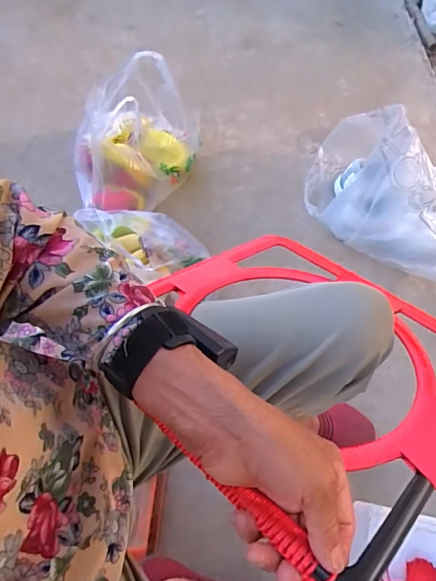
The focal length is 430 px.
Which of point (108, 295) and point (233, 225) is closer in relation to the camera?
point (108, 295)

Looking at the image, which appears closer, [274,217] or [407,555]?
[407,555]

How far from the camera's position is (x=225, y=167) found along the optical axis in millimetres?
1077

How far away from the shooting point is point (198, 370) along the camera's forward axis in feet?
0.932

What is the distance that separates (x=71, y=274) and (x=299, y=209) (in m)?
0.780

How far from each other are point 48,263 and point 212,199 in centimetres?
77.6

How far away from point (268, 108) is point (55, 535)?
1.116 meters

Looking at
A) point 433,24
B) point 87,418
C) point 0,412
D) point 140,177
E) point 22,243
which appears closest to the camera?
point 0,412

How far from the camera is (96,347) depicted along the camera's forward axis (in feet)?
0.990

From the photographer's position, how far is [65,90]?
4.303ft

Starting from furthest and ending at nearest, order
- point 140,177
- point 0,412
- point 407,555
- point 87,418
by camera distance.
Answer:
point 140,177
point 407,555
point 87,418
point 0,412

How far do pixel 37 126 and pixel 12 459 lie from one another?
44.88 inches

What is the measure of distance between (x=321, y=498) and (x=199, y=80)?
122.7cm

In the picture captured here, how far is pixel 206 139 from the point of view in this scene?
1136 mm

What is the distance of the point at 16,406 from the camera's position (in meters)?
0.282

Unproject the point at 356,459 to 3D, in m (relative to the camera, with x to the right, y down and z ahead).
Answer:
(0.111, 0.134, 0.342)

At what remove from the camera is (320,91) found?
1.246m

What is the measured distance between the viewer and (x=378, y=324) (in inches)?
16.77

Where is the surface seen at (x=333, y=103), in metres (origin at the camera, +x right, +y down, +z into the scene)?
(0.340, -0.552, 1.248)

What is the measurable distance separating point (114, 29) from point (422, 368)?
4.556 ft

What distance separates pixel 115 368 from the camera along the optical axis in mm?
292

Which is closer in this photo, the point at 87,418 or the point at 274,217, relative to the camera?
the point at 87,418

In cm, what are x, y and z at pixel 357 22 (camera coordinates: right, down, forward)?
(44.9, -86.4, 135.5)
